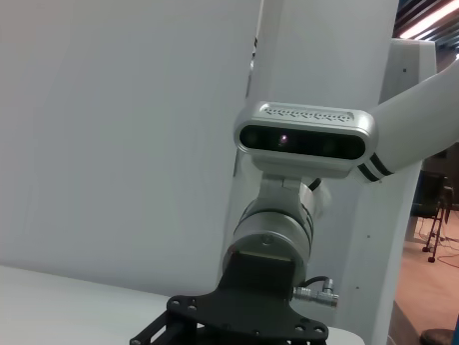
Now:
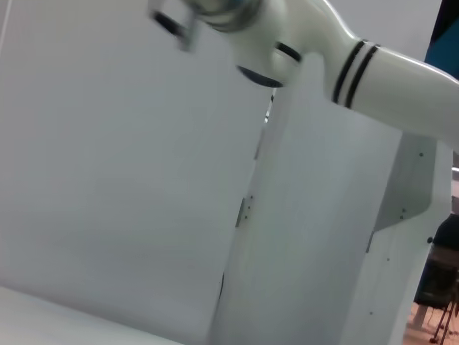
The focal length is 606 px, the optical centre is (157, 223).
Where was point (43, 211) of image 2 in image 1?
[35, 185]
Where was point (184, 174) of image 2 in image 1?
[174, 129]
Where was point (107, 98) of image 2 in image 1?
[84, 59]
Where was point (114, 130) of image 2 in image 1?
[96, 92]
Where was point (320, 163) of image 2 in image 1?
[311, 100]
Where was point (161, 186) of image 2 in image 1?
[152, 145]
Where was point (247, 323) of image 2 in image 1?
hidden
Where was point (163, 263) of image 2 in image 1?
[163, 222]
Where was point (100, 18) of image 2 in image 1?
out of view
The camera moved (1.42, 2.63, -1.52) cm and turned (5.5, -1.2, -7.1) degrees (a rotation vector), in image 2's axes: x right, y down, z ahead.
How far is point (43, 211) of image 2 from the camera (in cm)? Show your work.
In image 1: (35, 185)
Lens distortion: small
Corrected for the turn = (35, 185) rotated by (-5.5, 1.2, 7.1) degrees = (50, 229)
Shift in y = 229 - 211 = 18 px
Pixels from centre = 229 - 223 = 6 px
Depth = (focal length * move down - pixels from centre * move ahead) / shift = (606 * 2.63 - 6 * (-1.52)) / 18 = (1593.78 - (-9.12)) / 18 = 1602.9 / 18 = 89.1 cm
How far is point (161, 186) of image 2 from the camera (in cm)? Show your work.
In image 1: (152, 145)
Lens distortion: small
Corrected for the turn = (152, 145) rotated by (-5.5, 1.2, 7.1) degrees = (171, 204)
Shift in y = 204 - 186 = 18 px
Pixels from centre = 204 - 223 = -19 px
Depth = (focal length * move down - pixels from centre * move ahead) / shift = (606 * 2.63 - (-19) * (-1.52)) / 18 = (1593.78 - 28.88) / 18 = 1564.9 / 18 = 86.9 cm
